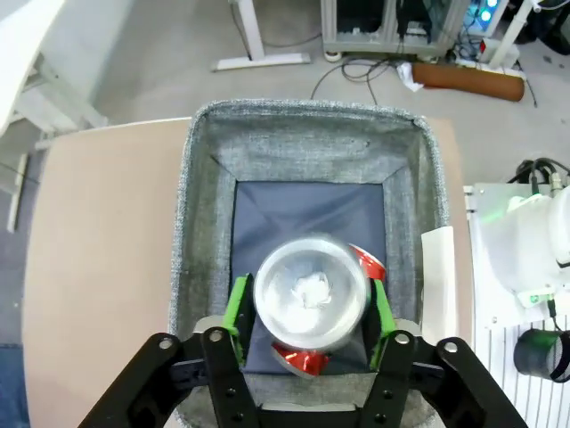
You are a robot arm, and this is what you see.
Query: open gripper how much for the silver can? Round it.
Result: 0.04 m
